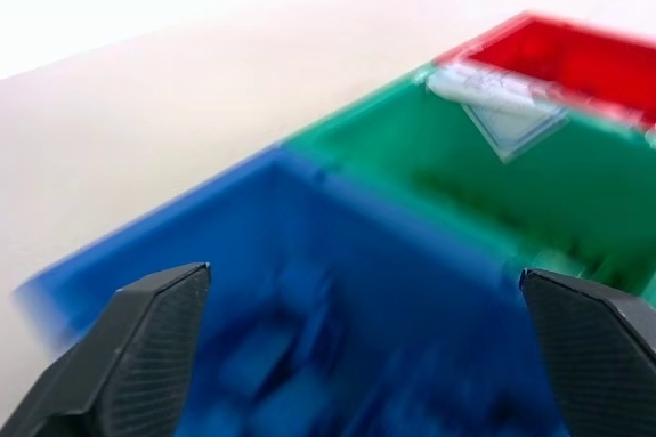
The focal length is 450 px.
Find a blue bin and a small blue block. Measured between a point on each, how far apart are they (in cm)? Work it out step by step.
Blue bin: pixel (370, 386), depth ≈ 17.9 cm
Small blue block: pixel (250, 366), depth ≈ 18.7 cm
Gap in the image plane ≈ 4.9 cm
Depth gap = 18.7 − 17.9 = 0.8 cm
Total distance = √(gap in the image plane² + depth gap²) = √(4.9² + 0.8²) = 5.0 cm
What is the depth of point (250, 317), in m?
0.204
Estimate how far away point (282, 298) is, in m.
0.208
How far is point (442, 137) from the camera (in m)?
0.271
